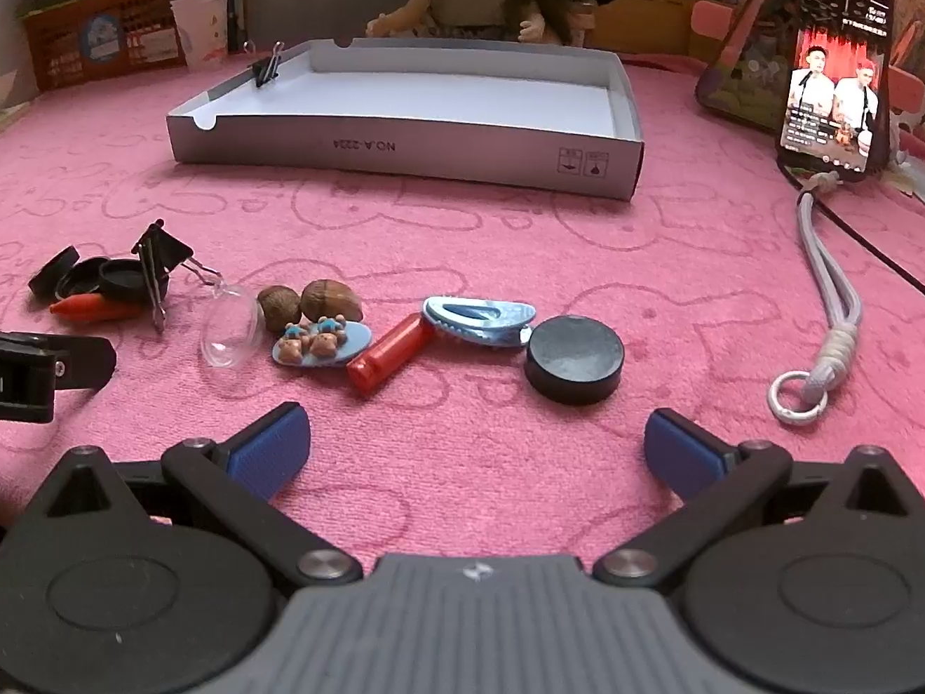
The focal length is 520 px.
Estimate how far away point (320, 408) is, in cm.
16.4
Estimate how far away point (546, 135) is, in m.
0.264
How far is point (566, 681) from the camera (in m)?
0.038
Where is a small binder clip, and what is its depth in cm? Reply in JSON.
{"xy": [268, 66], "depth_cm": 40.0}
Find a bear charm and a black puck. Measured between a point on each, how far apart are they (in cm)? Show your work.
Bear charm: pixel (321, 343), depth ≈ 16.9 cm
Black puck: pixel (575, 358), depth ≈ 17.0 cm
Difference across the image ≈ 8.5 cm
Depth difference = 17.0 − 16.9 = 0.1 cm
Total distance = √(difference across the image² + depth difference²) = √(8.5² + 0.1²) = 8.5 cm
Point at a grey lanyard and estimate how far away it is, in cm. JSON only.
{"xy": [836, 349], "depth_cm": 16.9}
